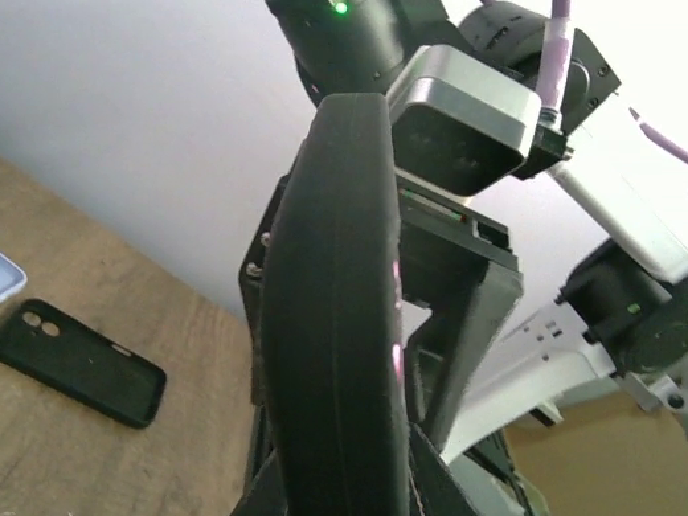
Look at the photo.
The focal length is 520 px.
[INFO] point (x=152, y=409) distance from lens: 49.0 centimetres.
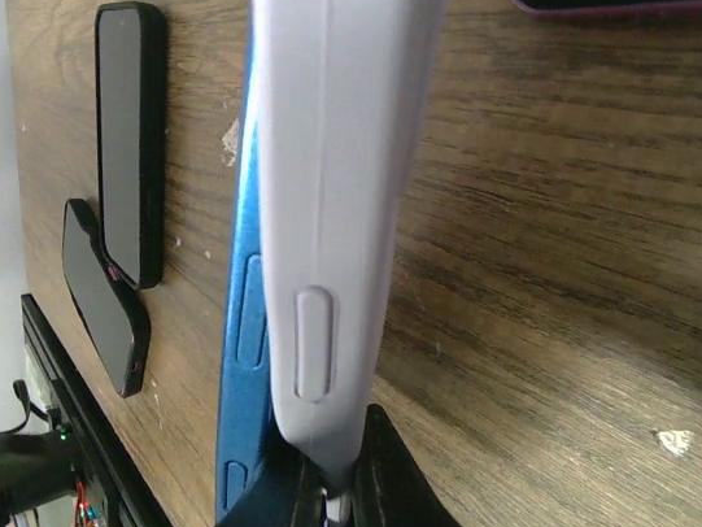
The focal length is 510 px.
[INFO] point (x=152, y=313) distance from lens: 30.4 centimetres.
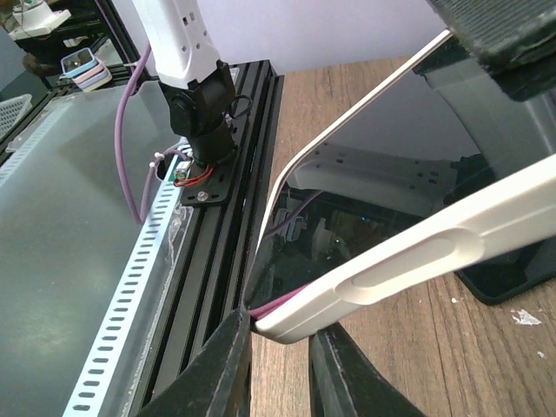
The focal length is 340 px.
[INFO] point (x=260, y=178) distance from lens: 48.6 centimetres.
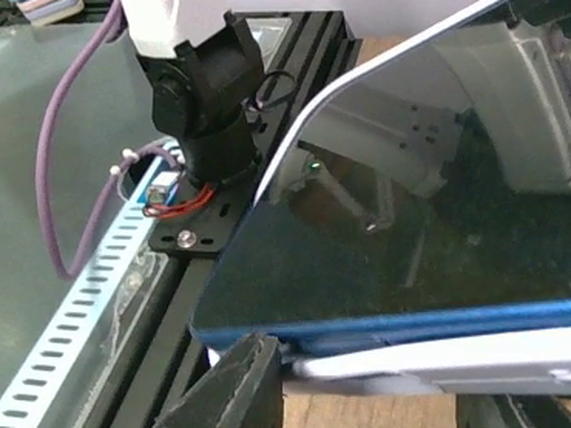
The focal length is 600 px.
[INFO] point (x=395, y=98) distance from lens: 11.9 centimetres.
